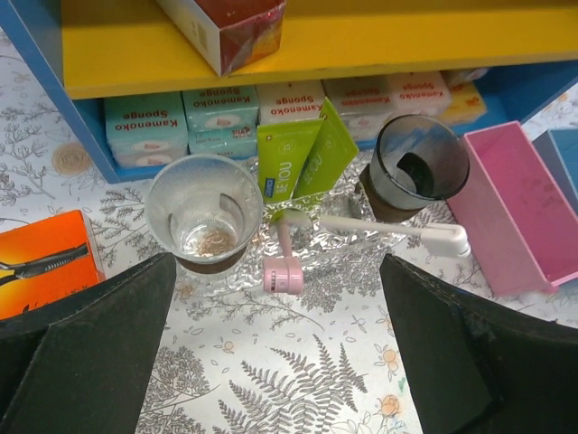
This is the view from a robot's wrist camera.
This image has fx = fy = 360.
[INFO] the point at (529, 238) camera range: 0.401 m.
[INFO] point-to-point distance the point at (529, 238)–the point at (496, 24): 0.231 m.
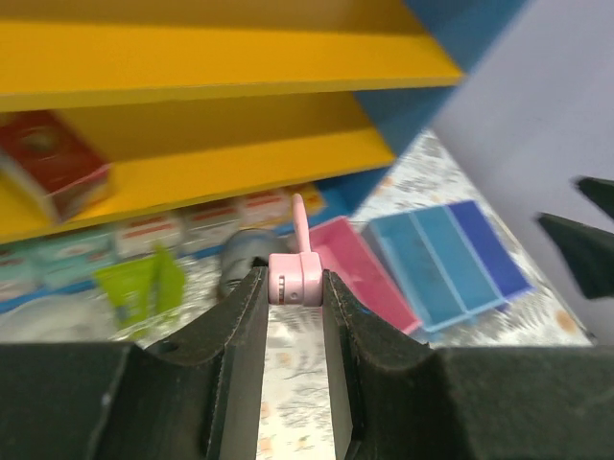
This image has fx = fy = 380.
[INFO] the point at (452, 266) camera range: 0.585 m.
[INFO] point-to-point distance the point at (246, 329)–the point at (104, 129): 0.345 m.
